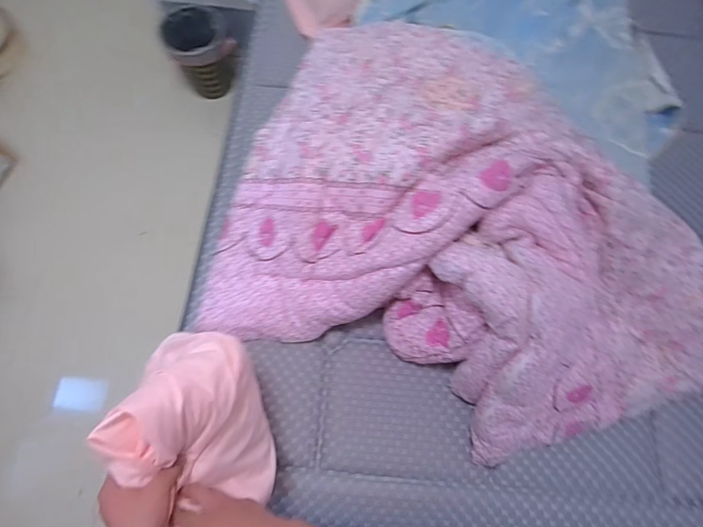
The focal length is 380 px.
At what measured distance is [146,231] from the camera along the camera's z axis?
1689 mm

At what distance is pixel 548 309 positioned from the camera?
0.663 metres

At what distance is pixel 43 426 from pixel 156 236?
0.885 m

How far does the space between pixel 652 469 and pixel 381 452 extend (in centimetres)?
64.2

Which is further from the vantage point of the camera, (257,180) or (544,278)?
(257,180)

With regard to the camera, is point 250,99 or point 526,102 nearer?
point 526,102

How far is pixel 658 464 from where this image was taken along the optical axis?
85.0cm

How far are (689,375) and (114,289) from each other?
78.64 inches

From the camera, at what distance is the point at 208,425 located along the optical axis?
515 millimetres

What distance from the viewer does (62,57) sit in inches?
63.92

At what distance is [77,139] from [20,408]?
1.089 metres

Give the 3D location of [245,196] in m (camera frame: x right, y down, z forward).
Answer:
(-0.245, -0.151, 0.912)

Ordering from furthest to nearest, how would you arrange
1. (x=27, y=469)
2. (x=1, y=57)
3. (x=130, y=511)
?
(x=1, y=57) → (x=27, y=469) → (x=130, y=511)

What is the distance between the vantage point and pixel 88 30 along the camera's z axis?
1.599 metres

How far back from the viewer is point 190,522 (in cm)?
44.9

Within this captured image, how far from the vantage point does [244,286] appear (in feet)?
2.923

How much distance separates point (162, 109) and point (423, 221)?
1.409 m

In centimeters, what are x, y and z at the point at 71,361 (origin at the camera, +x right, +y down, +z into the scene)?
(-115.6, 41.2, 159.7)

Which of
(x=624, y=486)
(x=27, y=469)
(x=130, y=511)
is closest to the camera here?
(x=130, y=511)

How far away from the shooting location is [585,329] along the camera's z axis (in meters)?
0.798

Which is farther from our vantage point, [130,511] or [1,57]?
[1,57]

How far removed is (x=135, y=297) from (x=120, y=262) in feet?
0.518

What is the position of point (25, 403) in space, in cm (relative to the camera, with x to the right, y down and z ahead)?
(-129.1, 56.0, 152.4)
